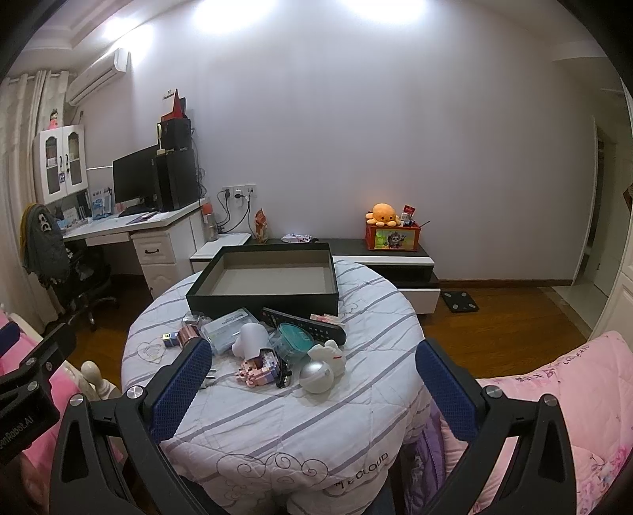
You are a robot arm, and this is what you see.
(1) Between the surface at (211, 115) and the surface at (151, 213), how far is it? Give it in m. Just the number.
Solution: 0.77
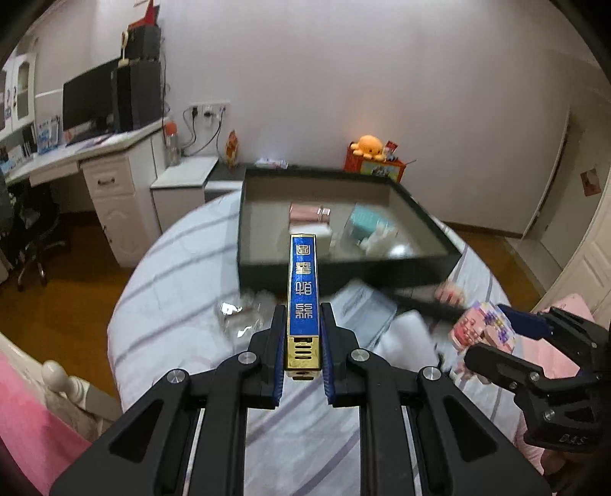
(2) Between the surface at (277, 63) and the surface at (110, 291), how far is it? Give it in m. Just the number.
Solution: 1.56
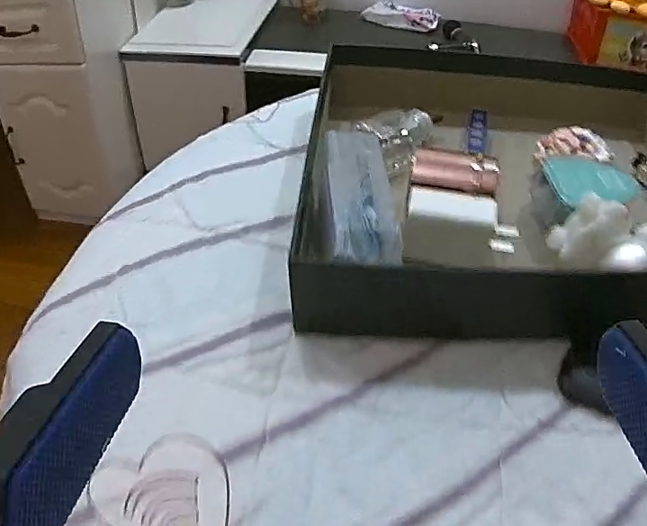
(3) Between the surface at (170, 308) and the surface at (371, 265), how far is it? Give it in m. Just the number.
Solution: 0.12
